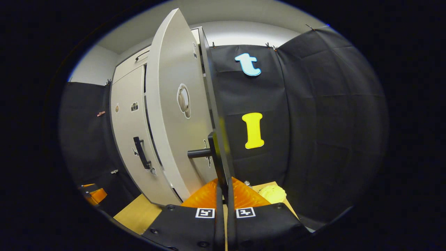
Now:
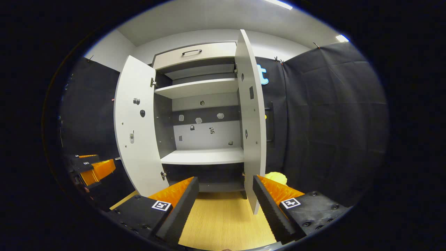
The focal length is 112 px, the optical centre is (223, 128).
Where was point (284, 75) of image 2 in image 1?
[280, 63]
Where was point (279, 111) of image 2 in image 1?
[278, 106]
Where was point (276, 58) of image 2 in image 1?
[267, 44]
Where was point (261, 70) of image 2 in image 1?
[250, 59]
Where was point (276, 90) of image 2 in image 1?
[272, 81]
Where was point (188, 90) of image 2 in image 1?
hidden
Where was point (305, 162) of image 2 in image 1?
[312, 168]
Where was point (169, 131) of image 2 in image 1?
hidden
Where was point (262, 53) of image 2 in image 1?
[252, 40]
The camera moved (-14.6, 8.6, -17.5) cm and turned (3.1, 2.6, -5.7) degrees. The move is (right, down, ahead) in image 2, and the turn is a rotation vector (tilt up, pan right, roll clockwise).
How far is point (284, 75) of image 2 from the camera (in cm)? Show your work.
In image 1: (280, 63)
Lens distortion: too large to triangulate
Estimated depth ≈ 105.6 cm
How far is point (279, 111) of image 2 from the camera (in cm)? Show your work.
In image 1: (278, 106)
Lens distortion: too large to triangulate
Estimated depth ≈ 103.8 cm
